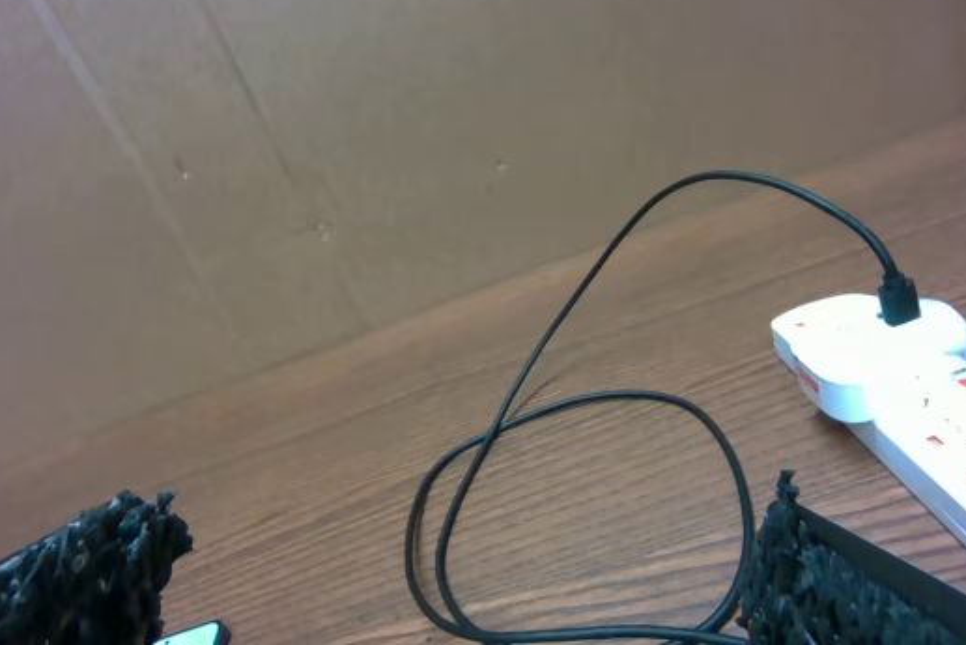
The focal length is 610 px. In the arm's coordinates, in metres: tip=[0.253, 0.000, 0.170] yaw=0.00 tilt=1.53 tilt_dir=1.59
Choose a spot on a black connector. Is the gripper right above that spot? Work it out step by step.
Black connector: pixel (895, 292)
Spot straight below the gripper: below the image
Error right in the image ≈ 0.162 m
Error up in the image ≈ 0.175 m
Image right, in the arm's axes = (cos(yaw), sin(yaw)) = (cos(0.00), sin(0.00)) = (1.000, 0.000)
Image up, in the arm's axes = (-sin(yaw), cos(yaw)) = (0.000, 1.000)
Move = error right × image right + error up × image up = 0.162 × (1.000, 0.000) + 0.175 × (0.000, 1.000) = (0.162, 0.175) m
Target = tip + move = (0.253, 0.000) + (0.162, 0.175) = (0.415, 0.175) m
Distance to move = √(0.162² + 0.175²) = 0.238 m
Lined up (within 0.02 m)? 0.238 ≥ 0.02, so no
